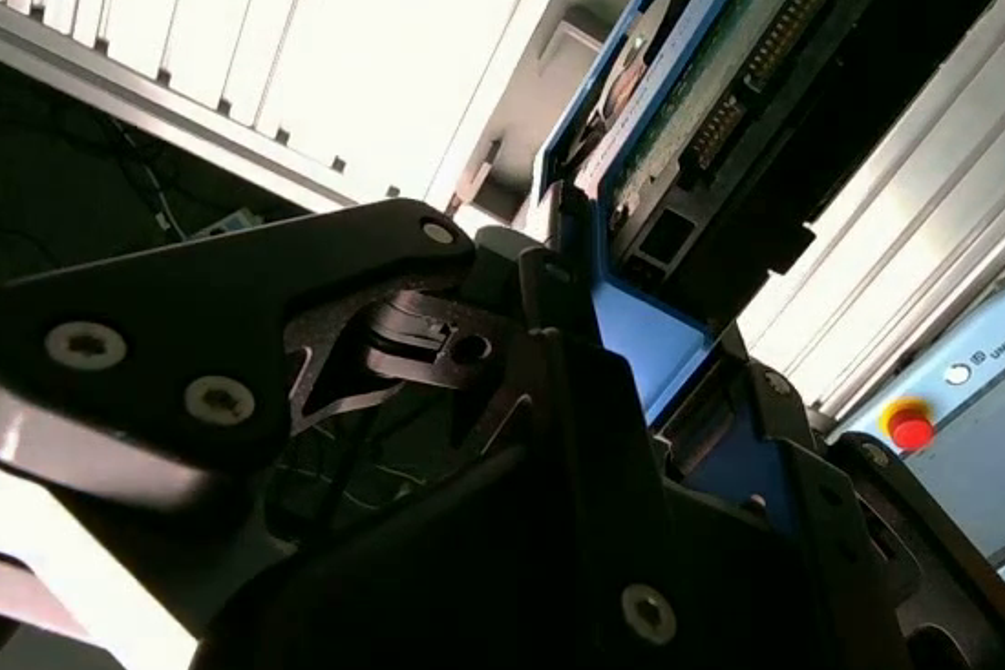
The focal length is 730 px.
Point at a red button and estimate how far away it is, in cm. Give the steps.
Location: (910, 429)
Opposite edges: (888, 429), (934, 429)
Apparent size = 934 - 888 = 46 px
Actual size ~ 3.1 cm
Distance = focal length * actual size / apparent size = 730 * 3.1 / 46 = 49.2 cm
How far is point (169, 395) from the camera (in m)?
0.067
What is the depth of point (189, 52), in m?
0.446
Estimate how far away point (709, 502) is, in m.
0.092
